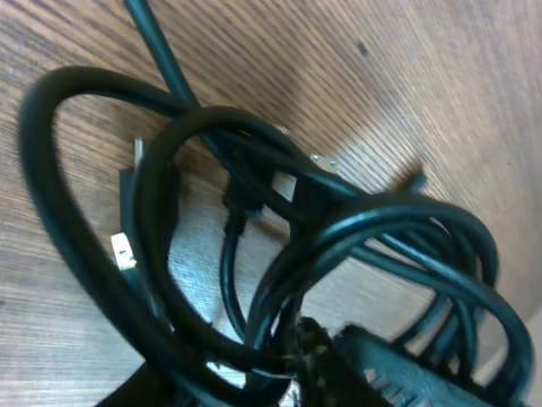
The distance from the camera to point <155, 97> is 10 cm.
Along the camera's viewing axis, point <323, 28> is 13 cm out.
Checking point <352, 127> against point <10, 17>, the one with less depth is point <10, 17>.
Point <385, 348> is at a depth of 14 cm.
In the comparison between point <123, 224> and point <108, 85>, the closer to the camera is point <108, 85>.
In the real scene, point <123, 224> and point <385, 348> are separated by 11 cm, point to point.
